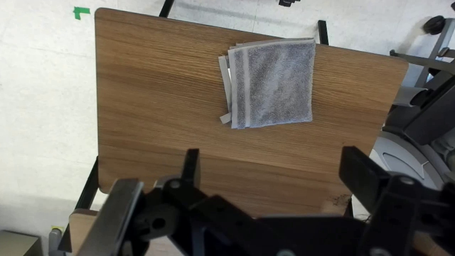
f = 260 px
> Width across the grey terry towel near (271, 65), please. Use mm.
163 mm
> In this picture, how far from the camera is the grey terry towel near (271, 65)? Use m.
0.517 m
